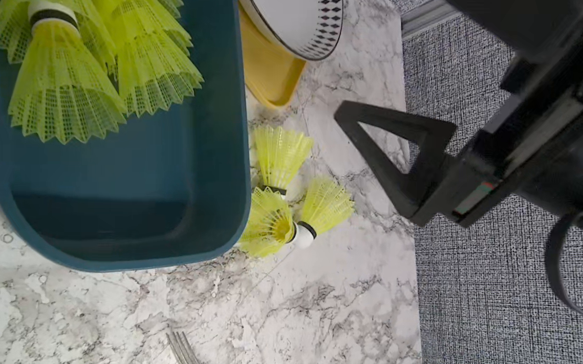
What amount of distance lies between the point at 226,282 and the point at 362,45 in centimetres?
45.7

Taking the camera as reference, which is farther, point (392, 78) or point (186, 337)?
point (392, 78)

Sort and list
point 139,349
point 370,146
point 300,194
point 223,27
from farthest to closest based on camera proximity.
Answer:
point 300,194, point 223,27, point 139,349, point 370,146

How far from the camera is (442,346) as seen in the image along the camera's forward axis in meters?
0.720

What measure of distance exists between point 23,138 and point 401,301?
23.57 inches

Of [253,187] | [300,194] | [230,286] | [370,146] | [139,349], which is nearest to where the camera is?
[370,146]

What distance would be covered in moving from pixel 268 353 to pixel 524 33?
0.319m

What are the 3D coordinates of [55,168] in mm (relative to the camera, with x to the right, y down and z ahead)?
(-156, -8, 222)

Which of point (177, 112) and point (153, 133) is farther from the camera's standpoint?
point (177, 112)

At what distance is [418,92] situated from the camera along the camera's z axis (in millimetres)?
816

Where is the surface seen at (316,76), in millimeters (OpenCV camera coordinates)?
(32, -130, 503)

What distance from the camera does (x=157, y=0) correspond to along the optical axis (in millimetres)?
256

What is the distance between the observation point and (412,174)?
21.0 cm

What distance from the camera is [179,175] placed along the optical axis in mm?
299

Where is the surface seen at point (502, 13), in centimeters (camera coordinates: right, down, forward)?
(7.7, -5.7, 14.9)

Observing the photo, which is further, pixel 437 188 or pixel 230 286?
pixel 230 286

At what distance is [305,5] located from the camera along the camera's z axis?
1.557 ft

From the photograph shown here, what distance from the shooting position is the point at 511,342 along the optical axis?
655 millimetres

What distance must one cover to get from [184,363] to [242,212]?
5.07 inches

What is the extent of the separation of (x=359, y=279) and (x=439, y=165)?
34.6cm

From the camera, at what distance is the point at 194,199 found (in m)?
0.301

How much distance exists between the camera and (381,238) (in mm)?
598

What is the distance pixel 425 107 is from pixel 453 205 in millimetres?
661
